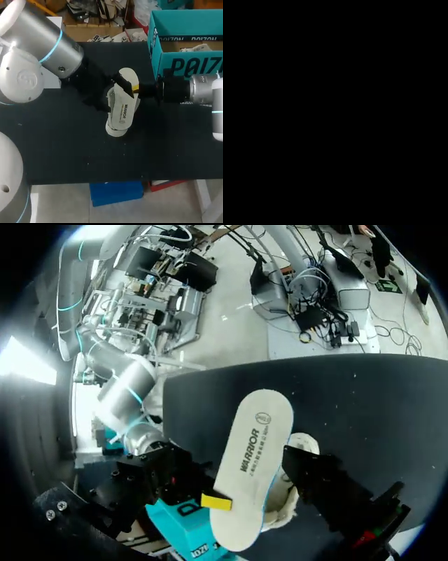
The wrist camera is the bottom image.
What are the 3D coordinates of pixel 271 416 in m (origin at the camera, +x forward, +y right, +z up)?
(0.144, 0.044, -0.020)

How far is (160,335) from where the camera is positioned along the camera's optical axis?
2.60 meters

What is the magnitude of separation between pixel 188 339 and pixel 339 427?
1852 mm

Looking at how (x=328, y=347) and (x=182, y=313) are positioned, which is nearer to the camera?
(x=328, y=347)

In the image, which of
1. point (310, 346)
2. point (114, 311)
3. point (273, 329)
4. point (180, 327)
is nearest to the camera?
point (310, 346)

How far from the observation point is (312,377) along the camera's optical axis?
235 millimetres

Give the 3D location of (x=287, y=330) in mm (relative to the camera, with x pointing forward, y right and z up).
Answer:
(902, 415, 459)

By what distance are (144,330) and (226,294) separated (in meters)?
2.19

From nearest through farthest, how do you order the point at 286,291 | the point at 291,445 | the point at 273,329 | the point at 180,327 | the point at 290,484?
the point at 291,445
the point at 290,484
the point at 286,291
the point at 273,329
the point at 180,327

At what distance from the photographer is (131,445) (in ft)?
0.82

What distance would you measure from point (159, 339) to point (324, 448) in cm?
309.5

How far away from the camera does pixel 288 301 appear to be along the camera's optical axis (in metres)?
0.74

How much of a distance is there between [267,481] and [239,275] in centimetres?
192.9

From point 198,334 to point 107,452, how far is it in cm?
185.8

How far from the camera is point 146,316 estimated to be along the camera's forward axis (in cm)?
265.0

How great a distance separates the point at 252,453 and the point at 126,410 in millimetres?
264

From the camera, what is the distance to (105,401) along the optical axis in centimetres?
22.3

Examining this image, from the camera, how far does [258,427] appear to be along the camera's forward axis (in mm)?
151

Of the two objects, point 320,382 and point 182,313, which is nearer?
point 320,382

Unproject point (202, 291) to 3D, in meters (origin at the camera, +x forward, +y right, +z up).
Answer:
(1.686, -0.356, 1.496)

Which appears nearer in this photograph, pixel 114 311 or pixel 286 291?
pixel 286 291

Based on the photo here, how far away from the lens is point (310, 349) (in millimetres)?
798

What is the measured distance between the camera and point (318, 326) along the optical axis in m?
0.74
